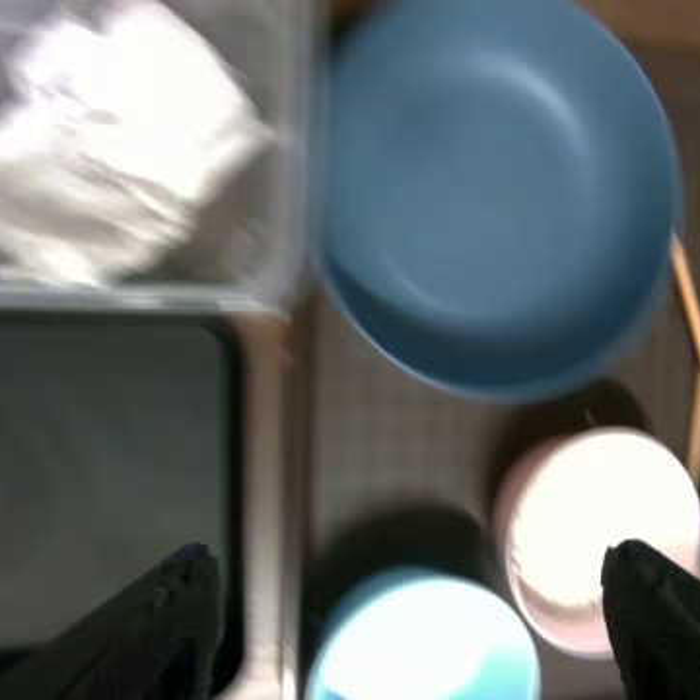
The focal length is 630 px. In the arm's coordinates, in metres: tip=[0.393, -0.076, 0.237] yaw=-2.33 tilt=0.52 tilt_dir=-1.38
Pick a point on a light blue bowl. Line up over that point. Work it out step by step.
Light blue bowl: at (426, 640)
Where the gripper would land: (258, 396)
Offset right in the image ~ 0.092 m
Offset up in the image ~ -0.142 m
Image right, in the arm's axes = (cos(yaw), sin(yaw)) = (cos(-2.33), sin(-2.33)) = (-0.688, -0.725)
Image up, in the arm's axes = (-sin(yaw), cos(yaw)) = (0.725, -0.688)
Move = offset right * image right + offset up * image up = 0.092 * (-0.688, -0.725) + (-0.142) * (0.725, -0.688) = (-0.166, 0.031) m
Goal = tip + move = (0.393, -0.076) + (-0.166, 0.031) = (0.227, -0.045) m
Distance to move = sqrt((-0.166)**2 + 0.031**2) = 0.169 m
Lined up before the move (within 0.02 m)? 0.169 >= 0.02, so no
